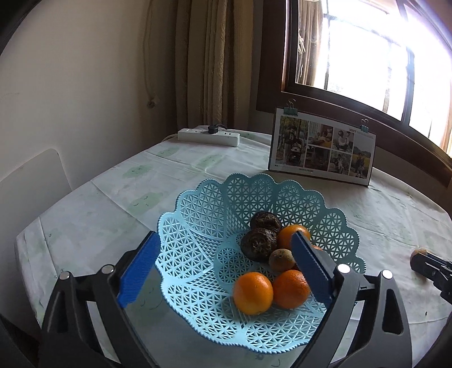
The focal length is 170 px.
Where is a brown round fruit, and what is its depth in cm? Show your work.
Pixel: (258, 243)
Endpoints: (249, 258), (267, 229)
Span in pixels = sqrt((267 - 249)**2 + (258 - 229)**2) = 34 px
True span ~ 3.8 cm
Depth = focal length * true span / span in pixels = 170 * 3.8 / 34 = 19.0 cm
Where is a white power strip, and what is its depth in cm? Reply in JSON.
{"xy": [223, 138], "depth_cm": 48.6}
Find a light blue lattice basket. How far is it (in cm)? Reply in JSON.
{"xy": [200, 262], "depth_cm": 17.8}
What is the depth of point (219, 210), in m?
0.23
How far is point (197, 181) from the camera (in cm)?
32.6
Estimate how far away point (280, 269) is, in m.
0.15
